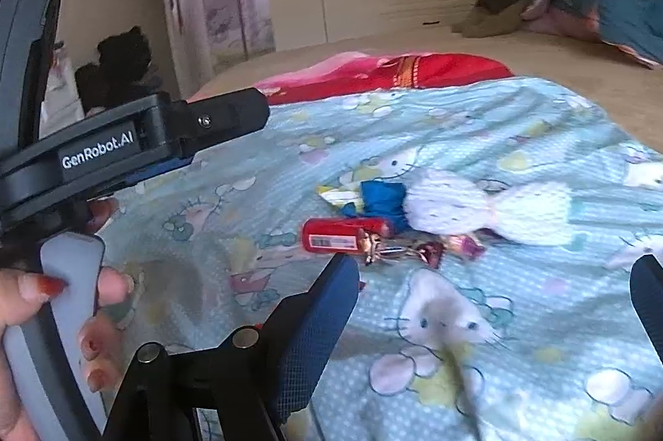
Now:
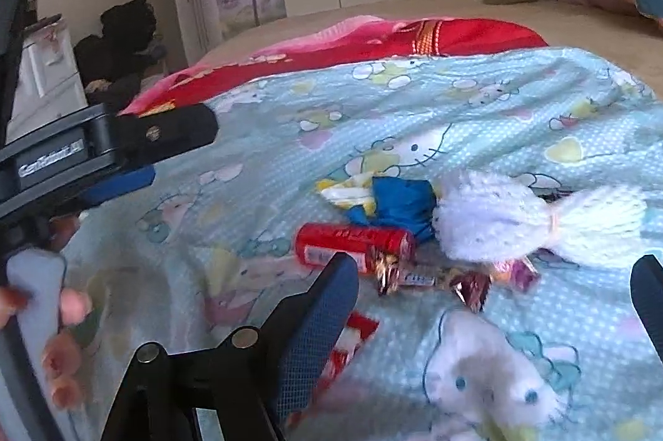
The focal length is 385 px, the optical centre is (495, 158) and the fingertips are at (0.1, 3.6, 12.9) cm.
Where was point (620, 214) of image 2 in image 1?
[549, 204]
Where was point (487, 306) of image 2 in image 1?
[443, 267]
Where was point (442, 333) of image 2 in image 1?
[411, 287]
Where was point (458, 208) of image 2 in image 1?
[421, 196]
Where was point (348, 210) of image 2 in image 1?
[342, 208]
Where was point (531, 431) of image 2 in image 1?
[470, 345]
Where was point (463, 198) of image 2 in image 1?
[424, 188]
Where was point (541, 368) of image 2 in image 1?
[483, 311]
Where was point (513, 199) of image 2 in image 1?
[460, 189]
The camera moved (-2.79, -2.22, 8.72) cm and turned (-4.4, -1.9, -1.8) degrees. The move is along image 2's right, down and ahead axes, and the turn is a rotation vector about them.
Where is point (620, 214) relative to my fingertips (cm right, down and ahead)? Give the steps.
In image 1: (549, 204)
Lens distortion: too large to triangulate
Estimated depth ≈ 25.0 cm
Right of the camera ≈ 8.5 cm
Down from the camera ≈ 3.9 cm
Offset = (right, down, depth) - fingertips = (8.5, 3.9, 25.0) - (0.1, 3.6, 12.9) = (8.4, 0.3, 12.1) cm
Between the fingers? no
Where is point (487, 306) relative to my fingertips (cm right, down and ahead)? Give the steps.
In image 1: (443, 267)
Lens distortion: small
With the camera's turn undone = (443, 267) rotated by (4.4, 1.9, 1.8) degrees = (454, 234)
Shift in y = 234 - 306 = -72 px
Pixels from centre = 234 - 158 = 76 px
Depth = (focal length × move down - pixels from centre × move ahead) / shift = (385 × (-2.22) - 76 × 8.72) / (-72) = (-854.7 - 662.72) / (-72) = -1517.42 / (-72) = 21.1 cm
Right of the camera ≈ -0.5 cm
Down from the camera ≈ 8.6 cm
Offset = (right, down, depth) - fingertips = (-0.5, 8.6, 21.1) - (0.1, 3.6, 12.9) = (-0.6, 5.0, 8.2) cm
Between the fingers? no
